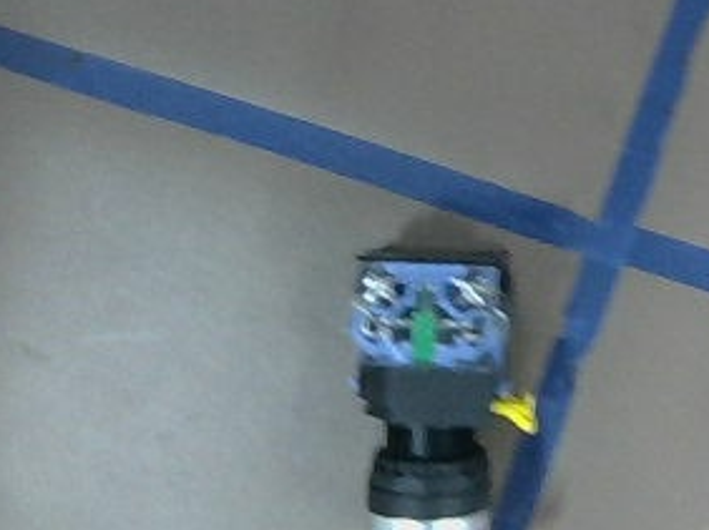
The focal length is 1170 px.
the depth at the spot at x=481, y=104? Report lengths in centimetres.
27.6cm.

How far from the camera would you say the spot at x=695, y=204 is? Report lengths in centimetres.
26.9cm.

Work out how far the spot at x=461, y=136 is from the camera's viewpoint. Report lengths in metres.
0.278m.

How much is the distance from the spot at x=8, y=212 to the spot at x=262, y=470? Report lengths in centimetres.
9.0cm.

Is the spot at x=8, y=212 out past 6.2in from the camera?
Yes.

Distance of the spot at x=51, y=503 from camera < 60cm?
Yes.

